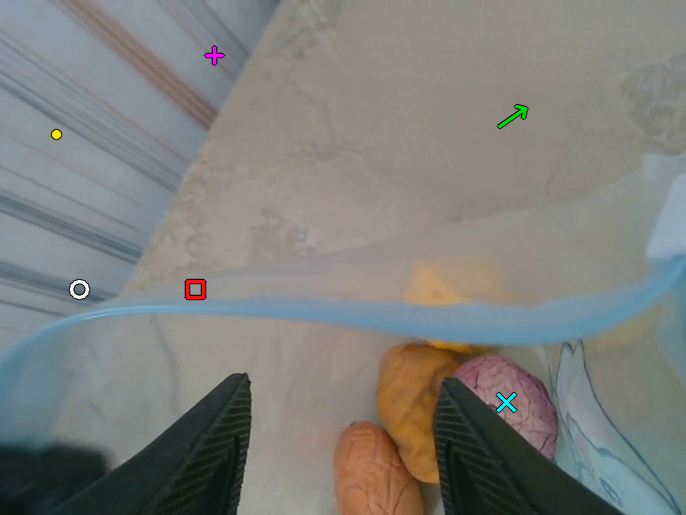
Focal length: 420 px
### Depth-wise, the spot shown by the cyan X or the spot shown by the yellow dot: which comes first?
The spot shown by the cyan X.

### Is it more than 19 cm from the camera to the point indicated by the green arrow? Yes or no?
yes

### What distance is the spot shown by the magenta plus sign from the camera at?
About 59.9 cm.

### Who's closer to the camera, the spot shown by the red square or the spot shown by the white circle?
The nearer one is the spot shown by the red square.

